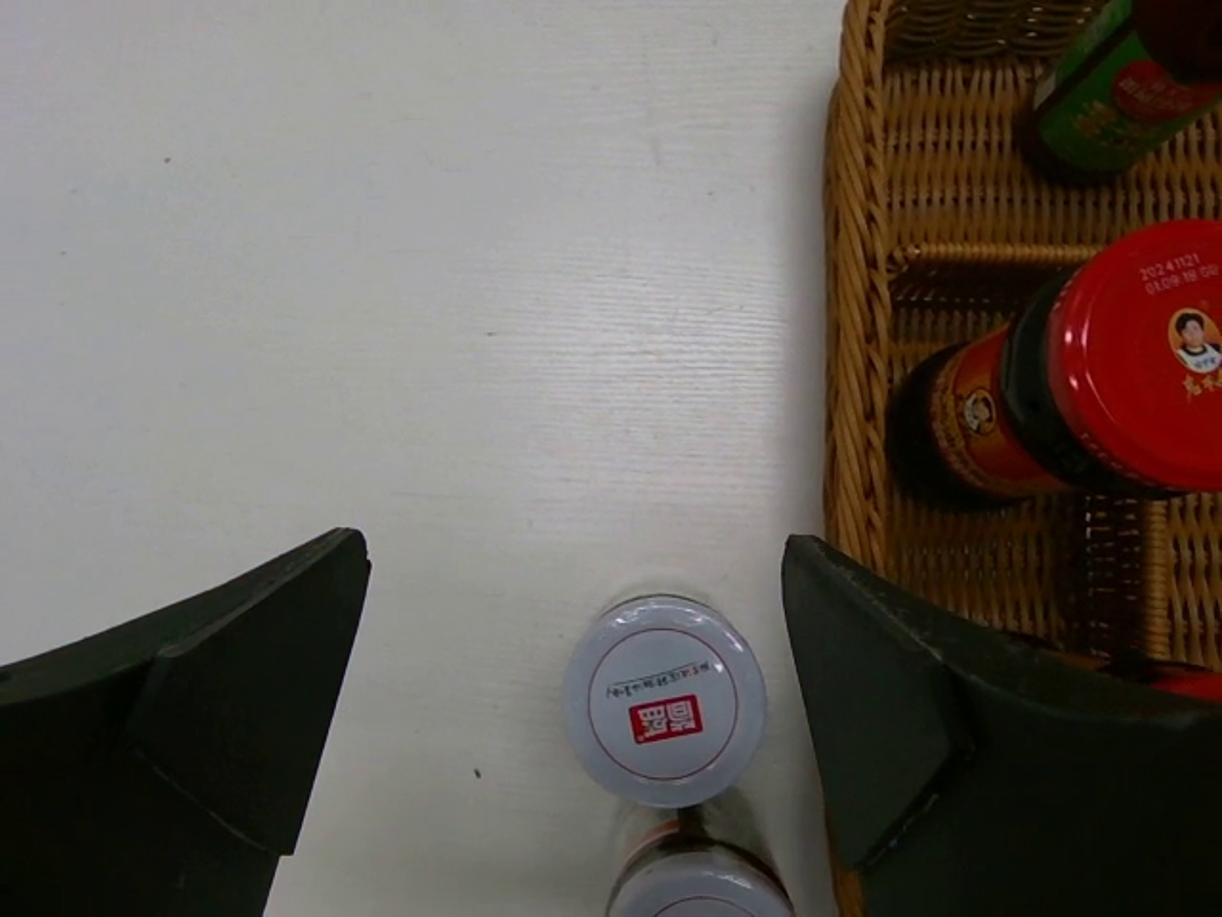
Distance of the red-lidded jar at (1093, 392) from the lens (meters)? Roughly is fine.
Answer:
0.18 meters
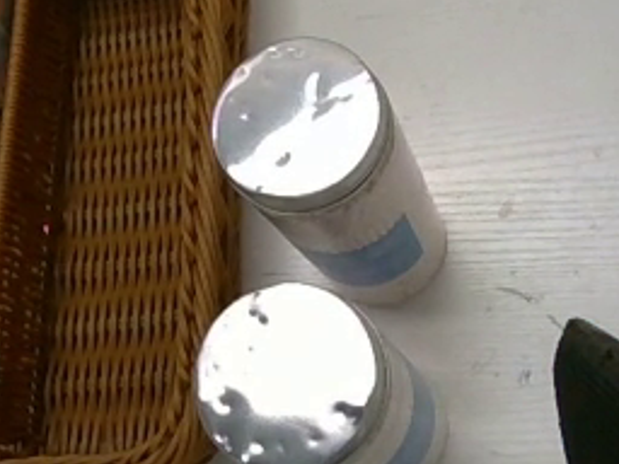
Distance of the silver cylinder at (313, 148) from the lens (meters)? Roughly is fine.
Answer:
0.30 meters
